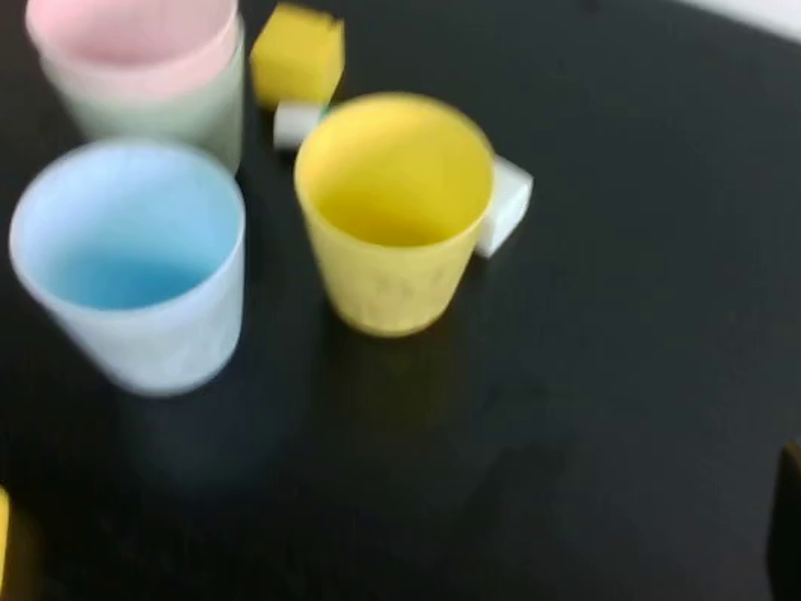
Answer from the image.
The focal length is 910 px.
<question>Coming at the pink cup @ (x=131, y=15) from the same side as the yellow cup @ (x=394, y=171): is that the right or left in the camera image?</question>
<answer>Right.</answer>
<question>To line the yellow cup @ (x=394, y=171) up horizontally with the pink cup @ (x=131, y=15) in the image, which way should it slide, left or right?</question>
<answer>Left.</answer>
